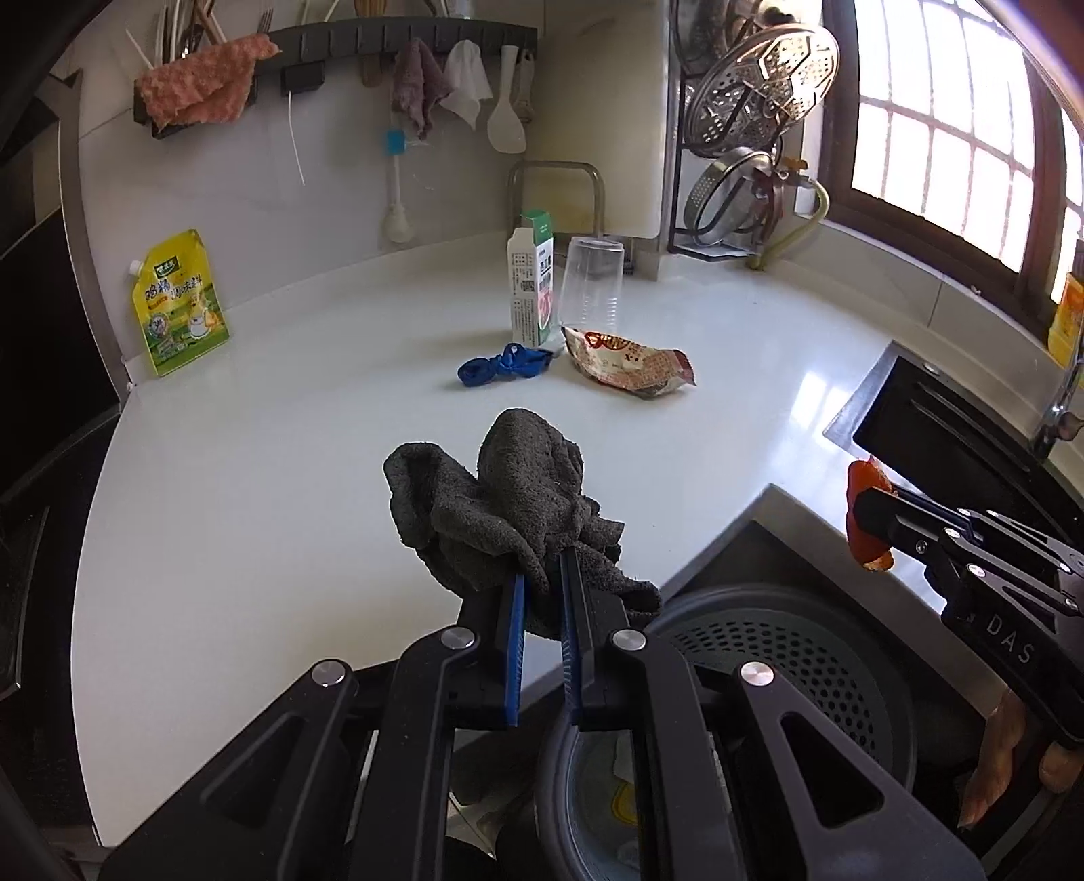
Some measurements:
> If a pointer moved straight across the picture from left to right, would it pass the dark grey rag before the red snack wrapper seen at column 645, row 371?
yes
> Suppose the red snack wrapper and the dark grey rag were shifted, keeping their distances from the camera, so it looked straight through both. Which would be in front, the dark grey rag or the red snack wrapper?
the dark grey rag
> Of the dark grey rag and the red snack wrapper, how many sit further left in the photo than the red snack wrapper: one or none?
one
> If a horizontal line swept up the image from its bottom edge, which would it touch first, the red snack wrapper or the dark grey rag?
the dark grey rag
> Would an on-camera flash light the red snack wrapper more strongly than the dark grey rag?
no
